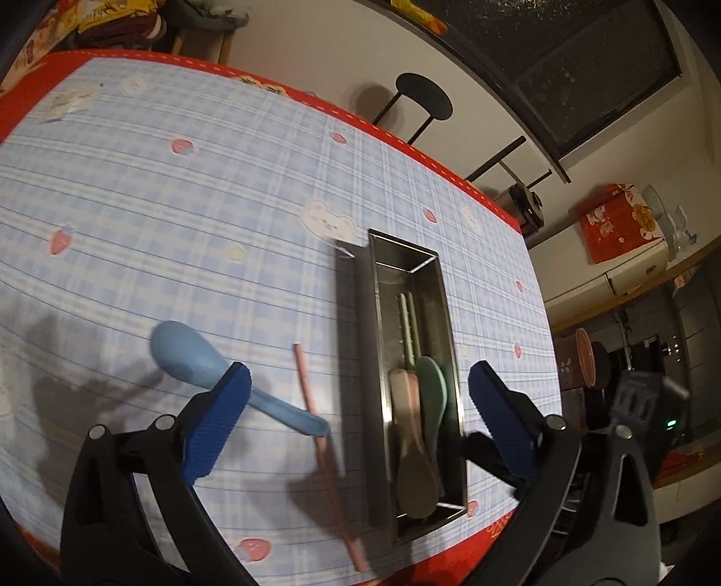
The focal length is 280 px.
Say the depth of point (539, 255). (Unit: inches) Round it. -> 67 inches
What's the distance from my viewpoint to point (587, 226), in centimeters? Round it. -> 135 centimeters
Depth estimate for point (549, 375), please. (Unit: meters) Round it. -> 0.47 meters
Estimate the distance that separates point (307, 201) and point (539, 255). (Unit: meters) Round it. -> 1.97 meters
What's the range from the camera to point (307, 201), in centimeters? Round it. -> 29 centimeters
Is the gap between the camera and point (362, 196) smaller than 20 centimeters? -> No
